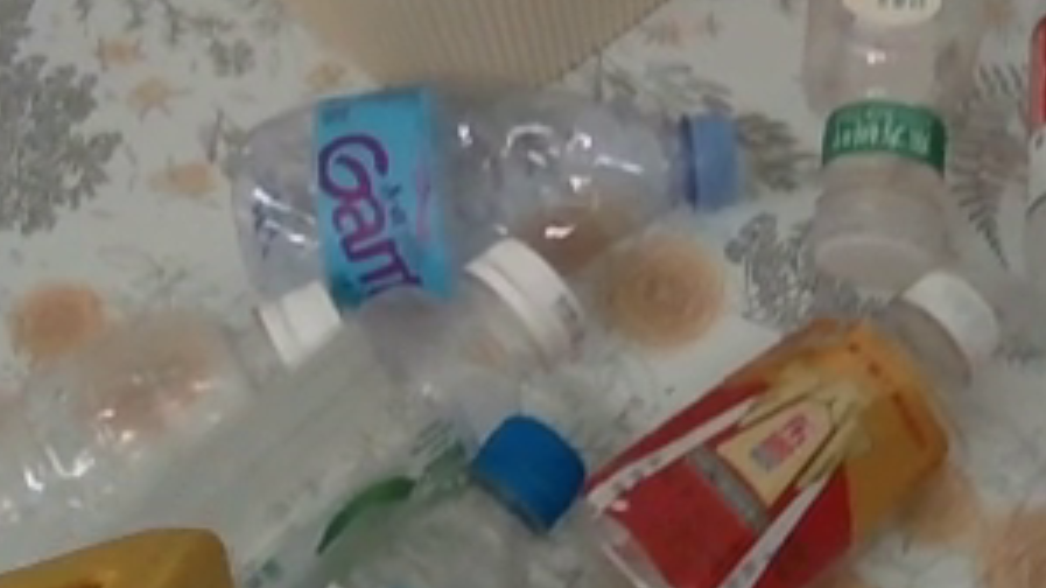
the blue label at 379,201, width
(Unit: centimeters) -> That'd be about 3.8 centimeters.
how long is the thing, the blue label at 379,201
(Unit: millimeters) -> It's about 62 millimeters long.
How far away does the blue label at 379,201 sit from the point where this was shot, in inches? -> 16.9 inches from the camera.
